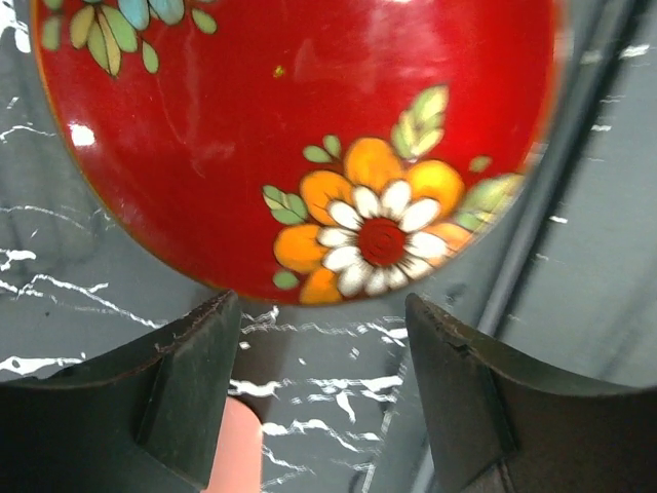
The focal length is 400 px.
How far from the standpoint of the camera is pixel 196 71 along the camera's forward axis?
0.430 feet

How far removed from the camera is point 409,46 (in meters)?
0.13

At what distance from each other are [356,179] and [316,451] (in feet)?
0.57

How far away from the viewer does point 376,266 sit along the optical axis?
16.0cm

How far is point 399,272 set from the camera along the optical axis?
0.525 feet

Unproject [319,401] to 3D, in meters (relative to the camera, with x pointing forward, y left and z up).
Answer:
(0.217, 0.006, -0.082)

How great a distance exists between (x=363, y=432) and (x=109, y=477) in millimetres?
187

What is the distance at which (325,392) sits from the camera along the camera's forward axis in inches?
8.43

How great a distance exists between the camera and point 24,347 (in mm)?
199

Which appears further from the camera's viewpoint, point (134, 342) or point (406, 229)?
point (406, 229)

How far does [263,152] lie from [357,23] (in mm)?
53

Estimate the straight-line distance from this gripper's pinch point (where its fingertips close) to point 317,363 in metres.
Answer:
0.07

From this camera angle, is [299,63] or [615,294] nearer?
[299,63]

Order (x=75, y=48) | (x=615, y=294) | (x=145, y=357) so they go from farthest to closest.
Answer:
(x=615, y=294) > (x=75, y=48) > (x=145, y=357)

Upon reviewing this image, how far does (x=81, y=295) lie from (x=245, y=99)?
0.402 ft

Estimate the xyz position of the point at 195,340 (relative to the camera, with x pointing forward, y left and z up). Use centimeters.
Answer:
(9.9, 3.3, -2.2)

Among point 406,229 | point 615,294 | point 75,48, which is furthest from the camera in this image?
point 615,294

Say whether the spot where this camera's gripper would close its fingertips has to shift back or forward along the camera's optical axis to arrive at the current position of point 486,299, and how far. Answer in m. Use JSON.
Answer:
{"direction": "forward", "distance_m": 0.041}

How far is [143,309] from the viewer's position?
0.615 feet

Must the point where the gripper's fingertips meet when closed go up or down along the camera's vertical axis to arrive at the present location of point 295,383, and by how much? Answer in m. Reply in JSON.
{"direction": "down", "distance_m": 0.051}

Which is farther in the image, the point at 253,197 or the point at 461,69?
the point at 253,197

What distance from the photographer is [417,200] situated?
0.492 feet

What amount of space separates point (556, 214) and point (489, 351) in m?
0.10

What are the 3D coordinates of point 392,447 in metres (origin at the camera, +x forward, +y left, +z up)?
(0.240, -0.038, -0.119)

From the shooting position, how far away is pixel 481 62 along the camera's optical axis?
0.416 feet

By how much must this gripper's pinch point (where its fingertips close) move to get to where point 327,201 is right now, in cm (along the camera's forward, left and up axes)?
(0.4, -0.1, 3.8)

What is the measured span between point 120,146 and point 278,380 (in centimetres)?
13.5
